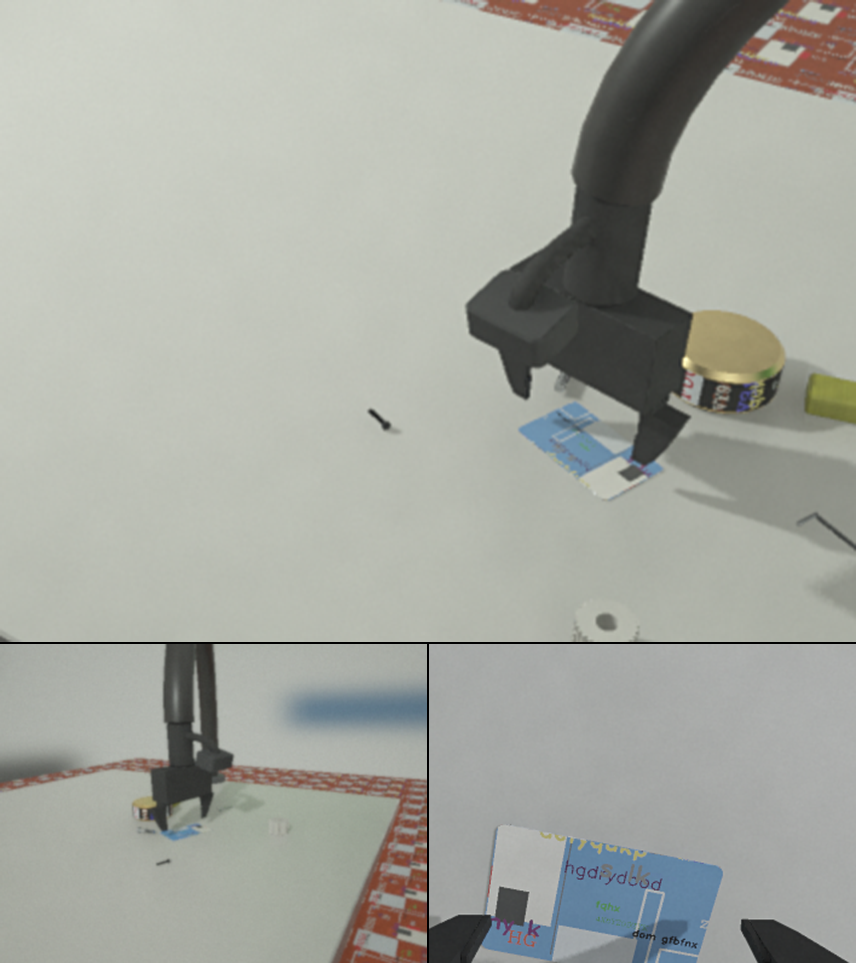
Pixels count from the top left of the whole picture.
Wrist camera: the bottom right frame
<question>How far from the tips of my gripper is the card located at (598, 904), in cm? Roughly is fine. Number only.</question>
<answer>2</answer>
